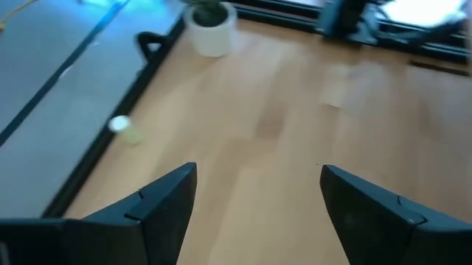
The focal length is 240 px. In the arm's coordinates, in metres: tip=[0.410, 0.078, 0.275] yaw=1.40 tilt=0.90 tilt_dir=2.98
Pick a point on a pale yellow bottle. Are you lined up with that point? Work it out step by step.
Pale yellow bottle: at (120, 126)
Going straight down, the gripper lands at: (247, 247)
Error right in the picture ≈ -0.202 m
Error up in the picture ≈ 0.170 m
Picture right, in the arm's axes = (cos(yaw), sin(yaw)) = (cos(1.40), sin(1.40)) = (0.170, 0.985)
Picture up, in the arm's axes = (-sin(yaw), cos(yaw)) = (-0.985, 0.170)
Move = error right × picture right + error up × picture up = -0.202 × (0.170, 0.985) + 0.170 × (-0.985, 0.170) = (-0.202, -0.170) m
Goal = tip + move = (0.410, 0.078) + (-0.202, -0.170) = (0.208, -0.092) m
Distance to move = √((-0.202)² + (-0.170)²) = 0.264 m
Lined up (within 0.02 m)? 0.264 ≥ 0.02, so no
